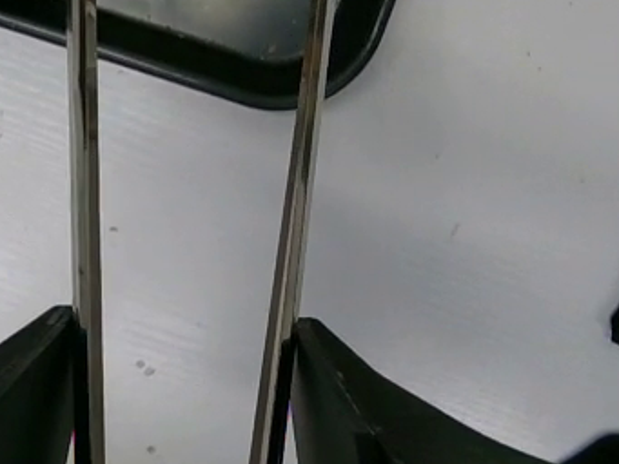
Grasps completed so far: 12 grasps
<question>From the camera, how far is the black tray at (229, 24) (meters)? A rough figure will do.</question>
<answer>In camera coordinates, the black tray at (229, 24) has a depth of 0.27 m.</answer>
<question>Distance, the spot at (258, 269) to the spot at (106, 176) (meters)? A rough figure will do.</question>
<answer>distance from the spot at (258, 269) to the spot at (106, 176) is roughly 0.07 m</answer>
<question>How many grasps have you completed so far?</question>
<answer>I have completed 12 grasps so far.</answer>
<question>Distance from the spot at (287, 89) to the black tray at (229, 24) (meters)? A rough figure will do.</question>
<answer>A straight line from the black tray at (229, 24) to the spot at (287, 89) would be 0.04 m long.</answer>
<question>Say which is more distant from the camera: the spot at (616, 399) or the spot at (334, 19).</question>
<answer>Comparing how far the spot at (616, 399) and the spot at (334, 19) are from the camera, the farther is the spot at (616, 399).</answer>
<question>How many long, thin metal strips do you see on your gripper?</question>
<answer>I see two long, thin metal strips.</answer>
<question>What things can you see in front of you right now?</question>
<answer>I can see my two gripper fingers, part of a black-rimmed tray and a whitish surface with small specks on it.</answer>
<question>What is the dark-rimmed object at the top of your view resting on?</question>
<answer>A pale, speckled surface</answer>
